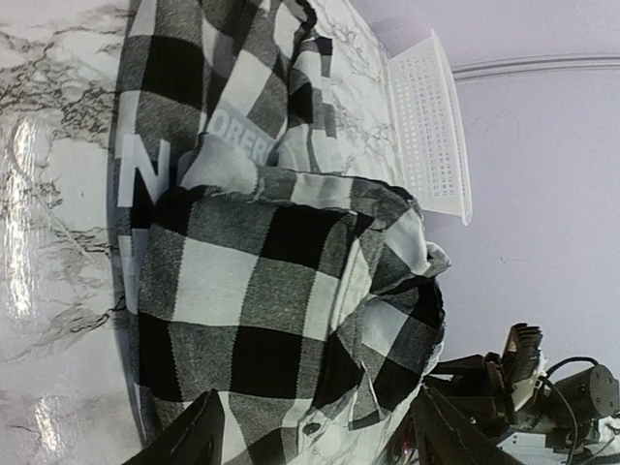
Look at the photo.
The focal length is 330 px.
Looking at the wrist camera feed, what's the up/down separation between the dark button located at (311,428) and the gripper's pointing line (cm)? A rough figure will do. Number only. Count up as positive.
-12
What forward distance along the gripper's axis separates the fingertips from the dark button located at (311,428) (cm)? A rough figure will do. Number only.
7
